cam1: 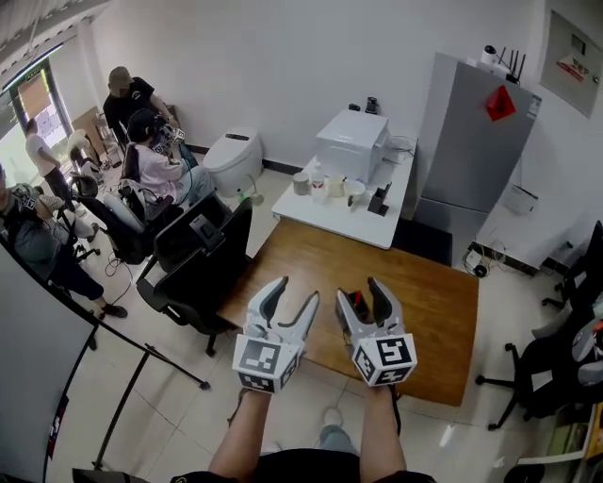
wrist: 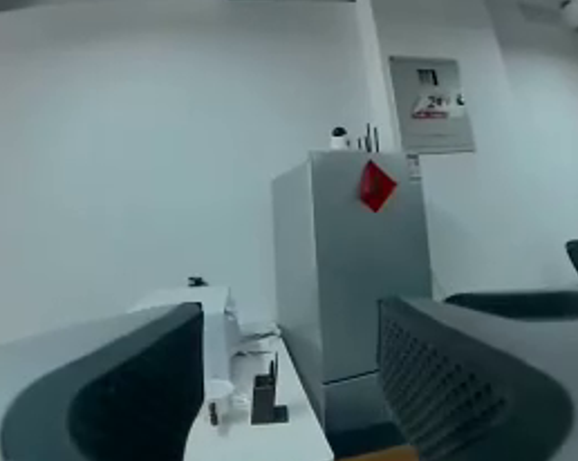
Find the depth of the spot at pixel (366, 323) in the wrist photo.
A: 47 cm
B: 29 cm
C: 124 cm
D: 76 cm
C
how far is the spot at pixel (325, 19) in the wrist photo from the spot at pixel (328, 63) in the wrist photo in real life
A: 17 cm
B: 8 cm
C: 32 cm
C
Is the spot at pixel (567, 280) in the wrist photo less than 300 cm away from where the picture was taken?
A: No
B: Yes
B
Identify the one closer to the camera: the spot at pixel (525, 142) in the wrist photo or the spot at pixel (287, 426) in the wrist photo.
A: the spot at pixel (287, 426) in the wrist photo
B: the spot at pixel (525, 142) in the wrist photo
A
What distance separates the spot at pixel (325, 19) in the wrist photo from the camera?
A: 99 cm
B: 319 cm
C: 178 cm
C
